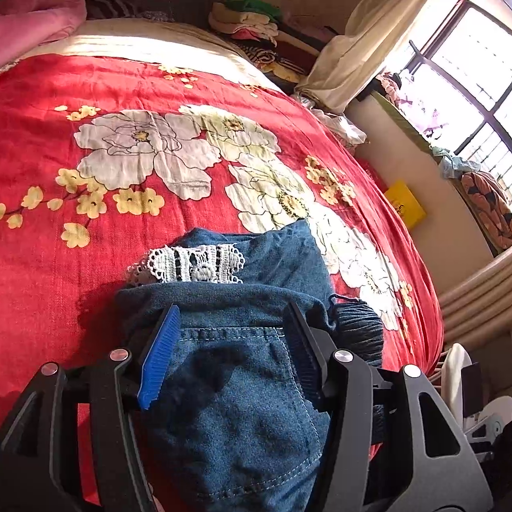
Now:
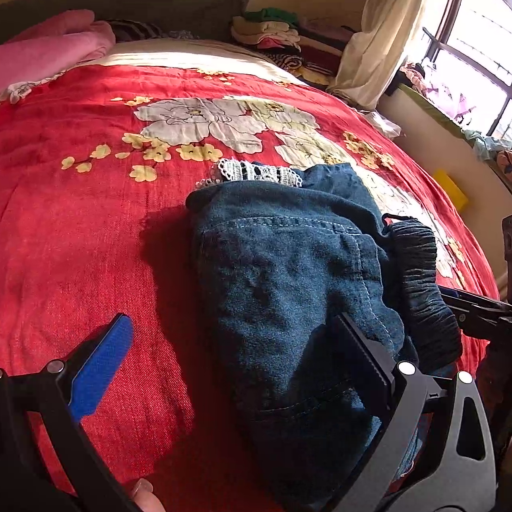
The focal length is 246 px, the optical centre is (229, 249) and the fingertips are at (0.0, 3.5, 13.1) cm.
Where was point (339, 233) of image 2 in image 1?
[270, 340]
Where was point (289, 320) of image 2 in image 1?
[211, 434]
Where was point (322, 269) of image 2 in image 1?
[251, 381]
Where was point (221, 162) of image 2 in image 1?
[152, 255]
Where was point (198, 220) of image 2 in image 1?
[128, 329]
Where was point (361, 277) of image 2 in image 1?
[294, 382]
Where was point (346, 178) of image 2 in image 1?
[298, 244]
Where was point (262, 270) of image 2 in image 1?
[187, 390]
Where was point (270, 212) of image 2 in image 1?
[199, 320]
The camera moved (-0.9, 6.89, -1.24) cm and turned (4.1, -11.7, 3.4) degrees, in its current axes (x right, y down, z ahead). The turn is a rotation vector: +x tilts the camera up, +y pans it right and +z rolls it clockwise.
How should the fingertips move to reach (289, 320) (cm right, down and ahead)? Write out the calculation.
Same point in image 1: (211, 434)
Lens distortion: too large to triangulate
Estimated depth ≈ 10.0 cm
Right of the camera ≈ 2.6 cm
Down from the camera ≈ 3.1 cm
Offset = (right, down, depth) - fingertips = (2.6, 3.1, 10.0) - (0.0, 3.5, 13.1) = (2.6, -0.4, -3.1) cm
Would the fingertips close on that exact spot? maybe
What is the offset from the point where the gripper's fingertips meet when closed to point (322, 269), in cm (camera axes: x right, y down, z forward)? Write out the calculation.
Same point in image 1: (251, 381)
Lens distortion: too large to triangulate
Estimated depth ≈ 11.6 cm
Right of the camera ≈ 4.7 cm
Down from the camera ≈ 1.0 cm
Offset = (right, down, depth) - fingertips = (4.7, 1.0, 11.6) - (0.0, 3.5, 13.1) = (4.7, -2.5, -1.5) cm
Would the fingertips close on that exact spot? no
